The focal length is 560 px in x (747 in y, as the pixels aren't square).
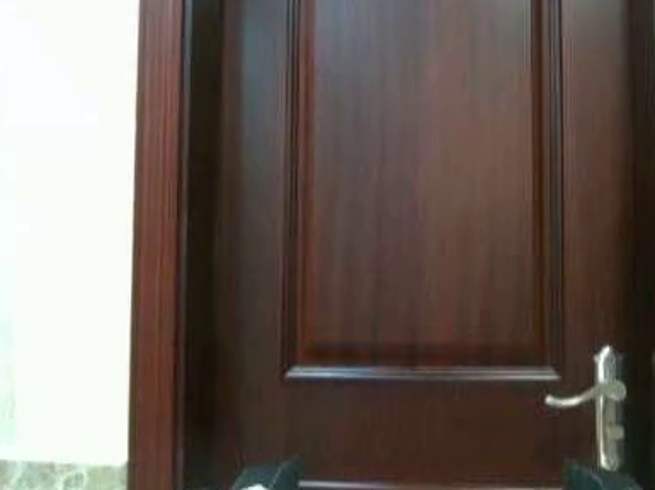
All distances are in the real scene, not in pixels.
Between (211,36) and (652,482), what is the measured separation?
83.5 cm

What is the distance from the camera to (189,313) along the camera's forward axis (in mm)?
839

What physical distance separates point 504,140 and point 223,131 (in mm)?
457

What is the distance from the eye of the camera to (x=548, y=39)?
839 mm

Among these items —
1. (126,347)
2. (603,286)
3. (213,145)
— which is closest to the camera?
(603,286)

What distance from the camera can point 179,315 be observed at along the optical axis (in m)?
0.821

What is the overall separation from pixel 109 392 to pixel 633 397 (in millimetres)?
774

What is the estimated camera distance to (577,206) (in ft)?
2.638

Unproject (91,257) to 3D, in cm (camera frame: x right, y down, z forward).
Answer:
(-34.5, 1.6, 87.1)

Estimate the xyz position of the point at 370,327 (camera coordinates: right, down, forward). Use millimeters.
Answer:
(71, 98, 864)

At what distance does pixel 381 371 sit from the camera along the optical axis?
852mm

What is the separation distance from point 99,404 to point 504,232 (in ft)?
2.080

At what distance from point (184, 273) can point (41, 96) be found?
31.7 cm

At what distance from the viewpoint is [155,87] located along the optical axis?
0.854 m

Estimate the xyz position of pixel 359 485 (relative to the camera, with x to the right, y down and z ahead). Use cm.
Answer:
(5.3, 28.2, 84.1)

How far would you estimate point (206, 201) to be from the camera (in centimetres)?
89.5

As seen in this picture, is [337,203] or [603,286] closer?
[603,286]

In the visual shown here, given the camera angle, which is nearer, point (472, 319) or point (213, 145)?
point (472, 319)

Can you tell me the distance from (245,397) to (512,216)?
1.563 ft

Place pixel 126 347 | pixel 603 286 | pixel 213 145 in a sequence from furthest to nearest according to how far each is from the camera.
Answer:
pixel 213 145 > pixel 126 347 > pixel 603 286

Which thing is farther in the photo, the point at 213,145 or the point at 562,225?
the point at 213,145

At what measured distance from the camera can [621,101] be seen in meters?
0.801

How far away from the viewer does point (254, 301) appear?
90.7 centimetres
